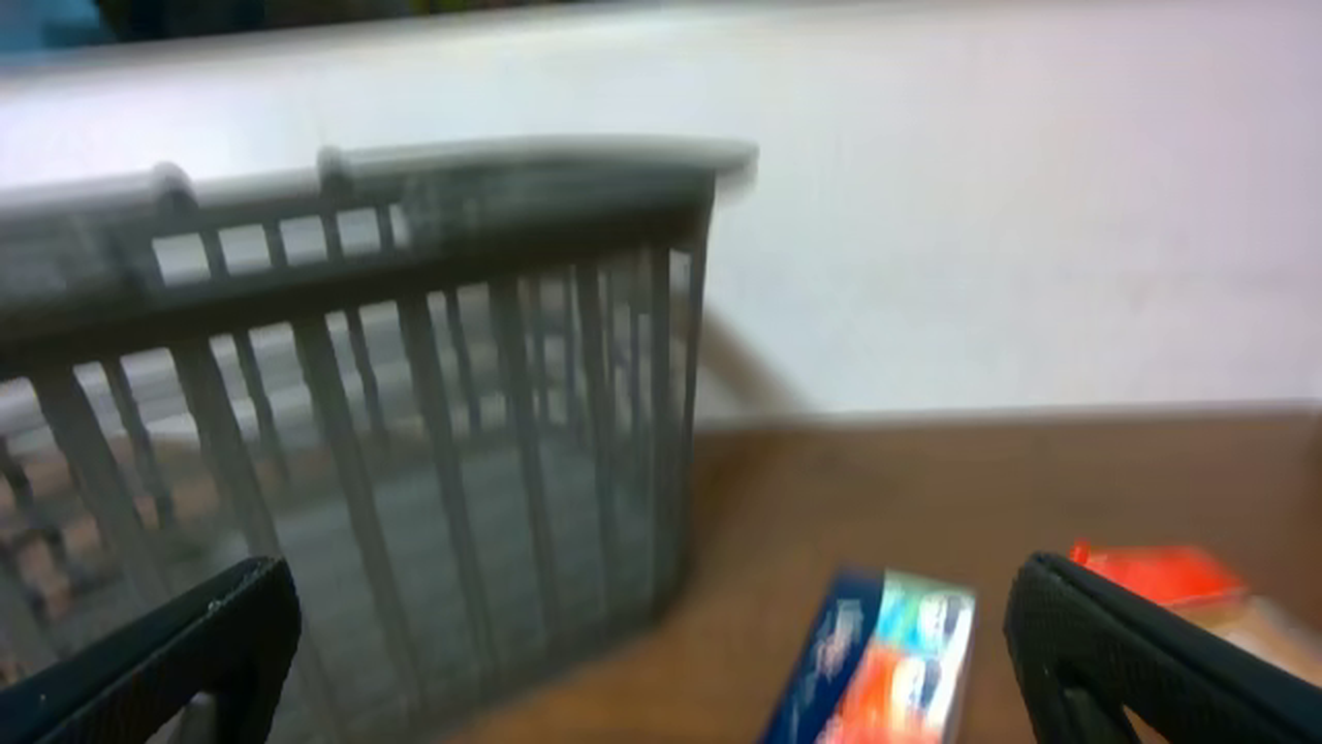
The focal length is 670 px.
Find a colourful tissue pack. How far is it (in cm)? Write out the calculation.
Position in the image: (874, 689)
Opposite edges: (800, 658), (967, 658)
Size in the image = 967 − 800 = 167 px
Physical size ≈ 7.7 cm
Distance = focal length × physical size / size in the image = 670 × 7.7 / 167 = 30.9 cm
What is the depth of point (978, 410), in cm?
64.7
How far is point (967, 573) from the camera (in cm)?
44.2
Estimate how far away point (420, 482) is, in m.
0.28
